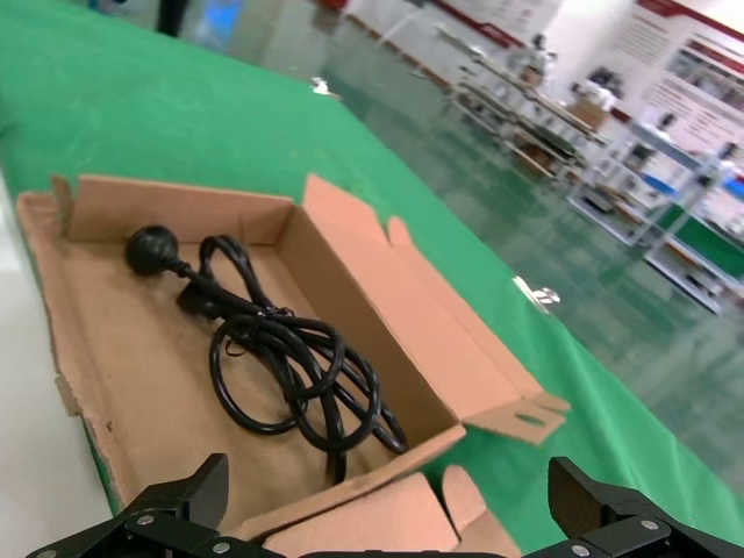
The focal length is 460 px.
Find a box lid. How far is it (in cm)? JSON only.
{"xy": [466, 363], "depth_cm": 42.2}
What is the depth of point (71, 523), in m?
0.21
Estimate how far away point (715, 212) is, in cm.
447.2
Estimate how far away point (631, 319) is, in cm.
357.1
